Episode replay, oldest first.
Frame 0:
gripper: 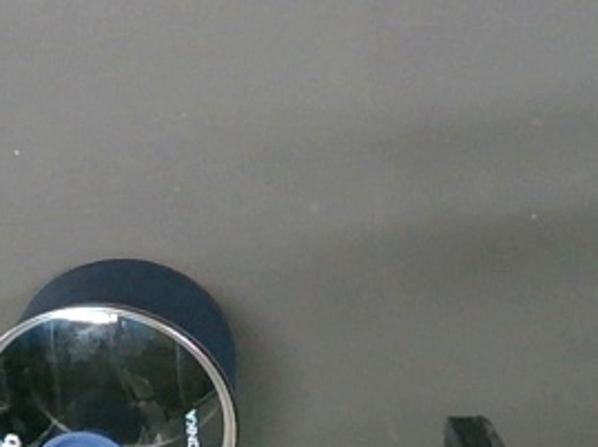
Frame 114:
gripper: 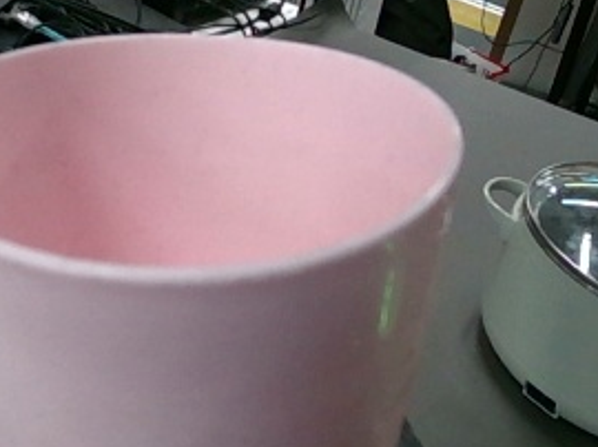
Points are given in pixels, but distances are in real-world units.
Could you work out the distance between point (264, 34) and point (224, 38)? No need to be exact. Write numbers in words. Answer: one hundred sixteen centimetres
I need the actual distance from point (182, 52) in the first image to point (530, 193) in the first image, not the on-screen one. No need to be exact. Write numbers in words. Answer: twenty-five centimetres
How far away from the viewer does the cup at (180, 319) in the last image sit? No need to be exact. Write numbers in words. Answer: eight centimetres
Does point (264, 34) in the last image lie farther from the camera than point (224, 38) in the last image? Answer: yes
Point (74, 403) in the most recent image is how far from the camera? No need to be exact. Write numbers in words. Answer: nine centimetres
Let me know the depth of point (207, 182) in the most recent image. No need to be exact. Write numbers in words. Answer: fourteen centimetres
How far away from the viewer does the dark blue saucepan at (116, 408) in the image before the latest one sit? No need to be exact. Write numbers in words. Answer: fifty-four centimetres
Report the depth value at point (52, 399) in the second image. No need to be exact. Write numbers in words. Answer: nine centimetres
